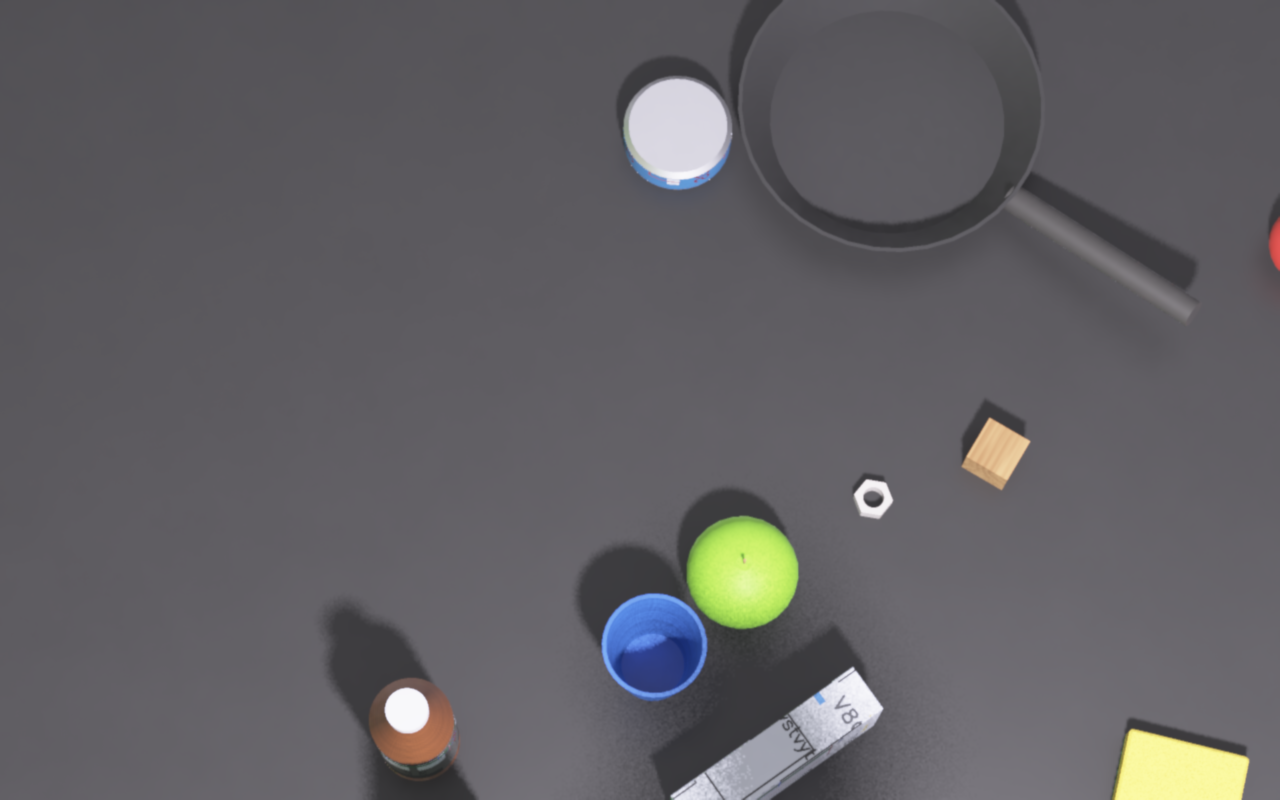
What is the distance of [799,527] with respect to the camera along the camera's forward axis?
2.487m

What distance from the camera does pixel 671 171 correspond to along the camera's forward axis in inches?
99.12

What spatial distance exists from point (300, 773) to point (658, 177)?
1.762 feet

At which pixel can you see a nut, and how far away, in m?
(880, 490), 2.483 m

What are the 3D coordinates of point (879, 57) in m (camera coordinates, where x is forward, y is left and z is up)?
(2.574, -0.191, 0.273)

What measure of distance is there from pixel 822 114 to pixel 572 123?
0.198 metres

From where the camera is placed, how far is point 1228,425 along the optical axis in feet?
8.234

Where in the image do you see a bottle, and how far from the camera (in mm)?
(414, 729), 2284 mm

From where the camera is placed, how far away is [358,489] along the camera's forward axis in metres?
2.491

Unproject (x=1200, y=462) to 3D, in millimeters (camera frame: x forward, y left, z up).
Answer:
(2502, -434, -48)

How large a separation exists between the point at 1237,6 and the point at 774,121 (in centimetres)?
38.6

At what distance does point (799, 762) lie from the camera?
7.720ft

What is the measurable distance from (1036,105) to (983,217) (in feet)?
0.335

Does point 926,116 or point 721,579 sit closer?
point 721,579

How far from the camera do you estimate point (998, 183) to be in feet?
8.312

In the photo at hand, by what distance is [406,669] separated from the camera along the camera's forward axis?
245.8 centimetres

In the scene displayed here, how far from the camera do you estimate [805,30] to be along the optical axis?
101.21 inches

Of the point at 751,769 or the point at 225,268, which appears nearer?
the point at 751,769
